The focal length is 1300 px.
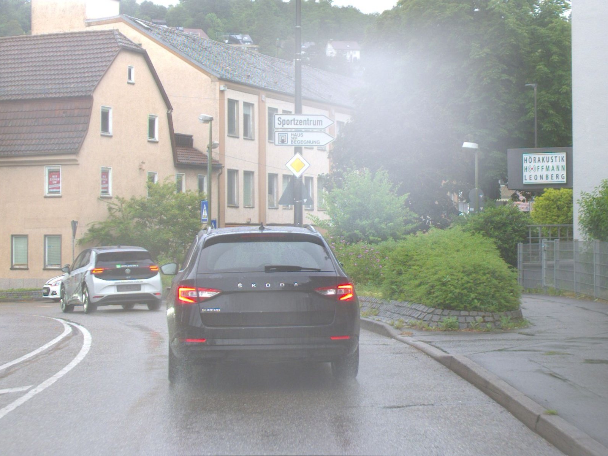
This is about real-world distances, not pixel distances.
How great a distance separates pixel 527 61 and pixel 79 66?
72.5ft

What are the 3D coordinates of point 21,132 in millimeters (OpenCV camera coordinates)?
(-12704, -4295, 58398)

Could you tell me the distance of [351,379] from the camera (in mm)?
10949

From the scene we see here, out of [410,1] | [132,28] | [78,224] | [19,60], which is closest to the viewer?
[78,224]

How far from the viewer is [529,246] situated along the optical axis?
31.4 metres

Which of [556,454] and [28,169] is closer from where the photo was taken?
[556,454]

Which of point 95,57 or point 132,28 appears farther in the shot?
point 132,28

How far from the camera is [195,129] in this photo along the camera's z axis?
68.7 m

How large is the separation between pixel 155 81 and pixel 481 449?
54.0m

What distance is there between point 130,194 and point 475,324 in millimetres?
42012

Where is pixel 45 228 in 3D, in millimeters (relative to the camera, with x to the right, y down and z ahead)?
(-11442, 3, 57508)

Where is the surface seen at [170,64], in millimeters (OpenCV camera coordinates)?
(-7127, -8711, 69413)

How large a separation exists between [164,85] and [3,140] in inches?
325

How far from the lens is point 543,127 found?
6043 cm

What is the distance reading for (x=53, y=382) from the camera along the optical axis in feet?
41.1

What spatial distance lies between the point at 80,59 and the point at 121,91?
9.76ft

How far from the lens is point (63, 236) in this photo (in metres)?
57.3

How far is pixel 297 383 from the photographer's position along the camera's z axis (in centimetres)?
1094

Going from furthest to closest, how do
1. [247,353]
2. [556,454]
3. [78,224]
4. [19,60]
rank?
[19,60] → [78,224] → [247,353] → [556,454]

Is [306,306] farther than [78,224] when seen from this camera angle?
No

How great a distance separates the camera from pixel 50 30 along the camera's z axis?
72919 millimetres

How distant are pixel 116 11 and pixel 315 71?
153 ft

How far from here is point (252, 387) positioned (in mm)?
10886
